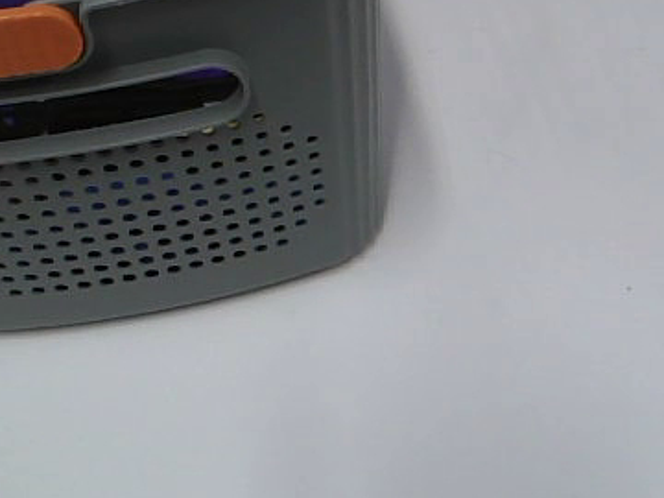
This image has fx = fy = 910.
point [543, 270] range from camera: 44.5 cm.
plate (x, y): No plate in this image.
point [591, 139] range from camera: 49.8 cm.
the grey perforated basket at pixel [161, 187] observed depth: 37.6 cm.
